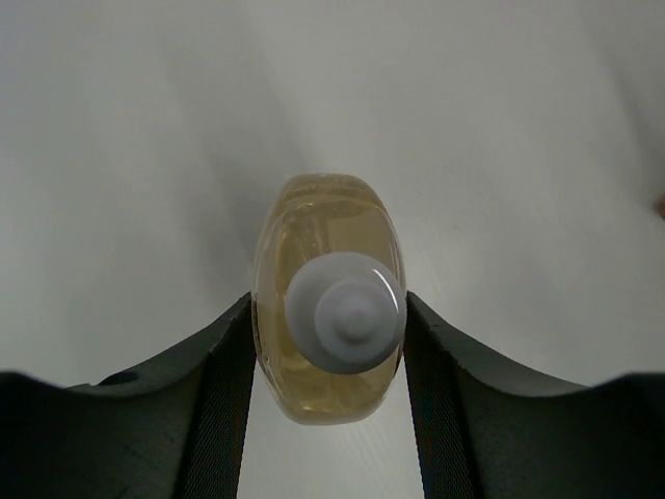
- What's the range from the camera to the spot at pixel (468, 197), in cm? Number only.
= 29.5
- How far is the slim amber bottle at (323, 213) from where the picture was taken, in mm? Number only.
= 143
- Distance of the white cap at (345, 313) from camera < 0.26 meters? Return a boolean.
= True
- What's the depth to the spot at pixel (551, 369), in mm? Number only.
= 297
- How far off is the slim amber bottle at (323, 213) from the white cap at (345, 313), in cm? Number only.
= 4.6
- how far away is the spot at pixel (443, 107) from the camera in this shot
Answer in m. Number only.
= 0.295
